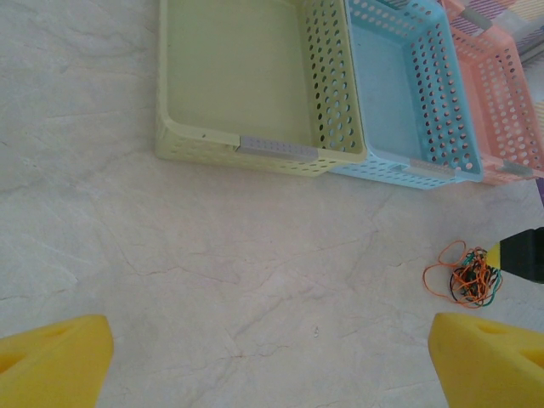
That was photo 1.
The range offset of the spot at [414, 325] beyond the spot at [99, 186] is 0.127 m.
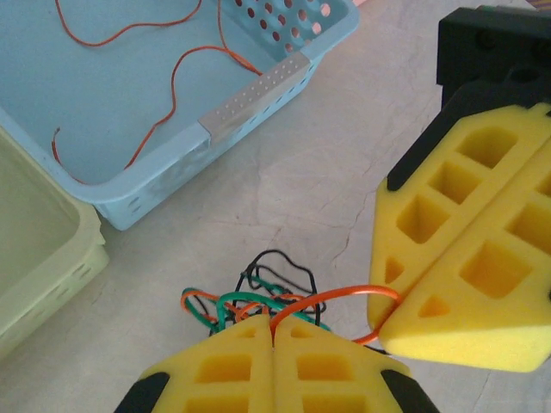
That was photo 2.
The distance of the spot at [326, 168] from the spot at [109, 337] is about 0.193 m.
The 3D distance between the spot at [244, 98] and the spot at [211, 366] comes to 0.137 m.
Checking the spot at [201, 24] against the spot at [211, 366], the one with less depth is the spot at [211, 366].
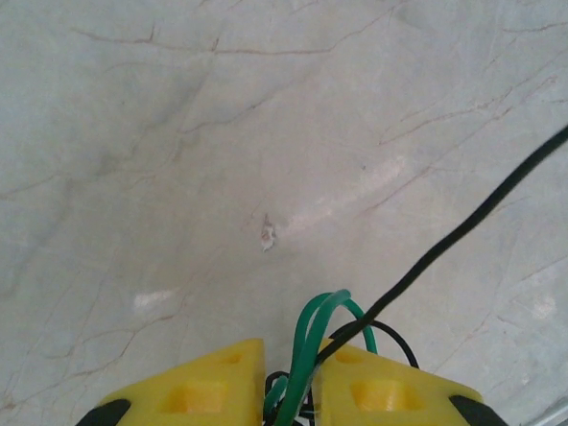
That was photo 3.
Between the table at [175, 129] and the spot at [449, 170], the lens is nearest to the table at [175, 129].
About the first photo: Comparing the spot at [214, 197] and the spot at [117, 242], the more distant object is the spot at [214, 197].
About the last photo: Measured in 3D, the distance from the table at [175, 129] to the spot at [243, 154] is 0.019 m.
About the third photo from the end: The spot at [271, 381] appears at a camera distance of 0.318 m.
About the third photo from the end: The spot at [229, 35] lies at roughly 0.411 m from the camera.
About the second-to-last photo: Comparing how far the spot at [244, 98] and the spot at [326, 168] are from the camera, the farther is the spot at [326, 168].
